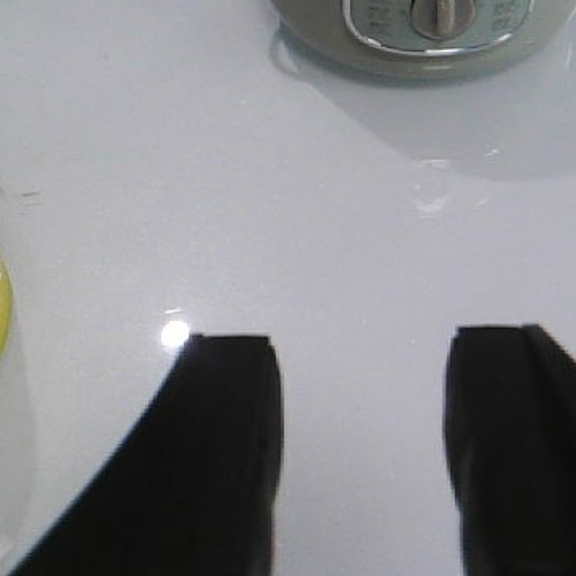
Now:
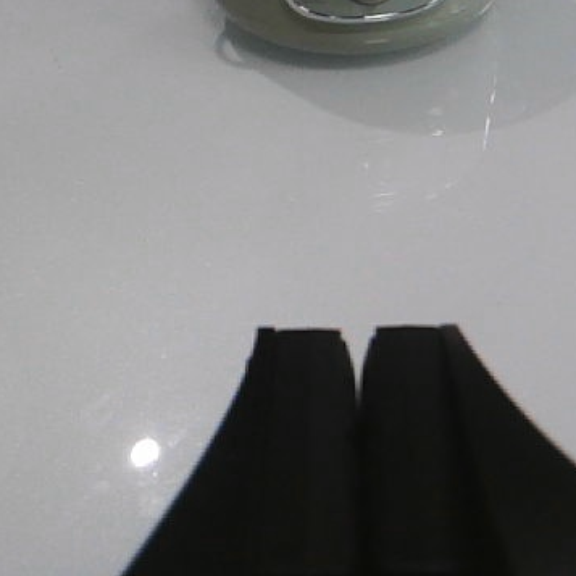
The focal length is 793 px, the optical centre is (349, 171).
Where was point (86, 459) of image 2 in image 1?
hidden
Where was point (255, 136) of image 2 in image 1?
[309, 169]
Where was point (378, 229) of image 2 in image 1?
[431, 300]
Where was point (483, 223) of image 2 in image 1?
[539, 302]
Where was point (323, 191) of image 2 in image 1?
[376, 246]
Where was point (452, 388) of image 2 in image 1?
on the gripper
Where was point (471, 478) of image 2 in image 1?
on the gripper
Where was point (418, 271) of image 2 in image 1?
hidden
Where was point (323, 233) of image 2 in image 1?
[375, 299]
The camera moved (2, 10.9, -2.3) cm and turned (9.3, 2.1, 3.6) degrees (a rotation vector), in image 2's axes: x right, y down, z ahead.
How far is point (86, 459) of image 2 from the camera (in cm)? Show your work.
In image 1: hidden, so can't triangulate
Estimated depth ≈ 36.0 cm
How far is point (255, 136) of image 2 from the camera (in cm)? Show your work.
In image 1: (309, 169)
Lens distortion: small
With the camera's turn undone = (309, 169) rotated by (-9.3, -2.1, -3.6) degrees = (283, 302)
Disparity in y = 302 − 136 = 166 px
Pixels from centre = 302 − 171 = 131 px
Depth = (focal length × move down − pixels from centre × move ahead) ÷ disparity = (793 × 10.9 − 131 × (-2.3)) ÷ 166 = (8643.7 − (-301.3)) ÷ 166 = 8945 ÷ 166 = 53.9 cm
